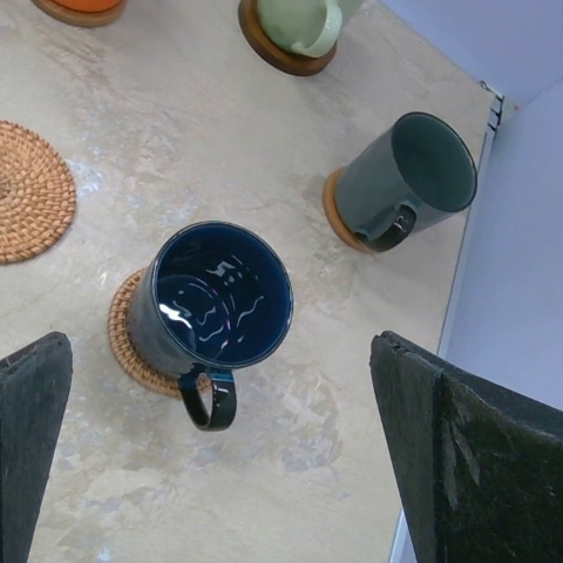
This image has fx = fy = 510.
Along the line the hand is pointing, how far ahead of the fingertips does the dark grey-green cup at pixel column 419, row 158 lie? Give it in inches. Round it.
11

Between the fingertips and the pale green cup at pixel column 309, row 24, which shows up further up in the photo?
the pale green cup at pixel column 309, row 24

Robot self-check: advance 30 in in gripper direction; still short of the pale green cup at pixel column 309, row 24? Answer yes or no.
no

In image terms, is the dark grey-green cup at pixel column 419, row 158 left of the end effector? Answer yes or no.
no

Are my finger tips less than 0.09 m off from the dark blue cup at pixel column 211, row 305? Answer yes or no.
no

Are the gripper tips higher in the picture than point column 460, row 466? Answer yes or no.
yes

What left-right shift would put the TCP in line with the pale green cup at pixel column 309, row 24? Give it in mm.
right: 76

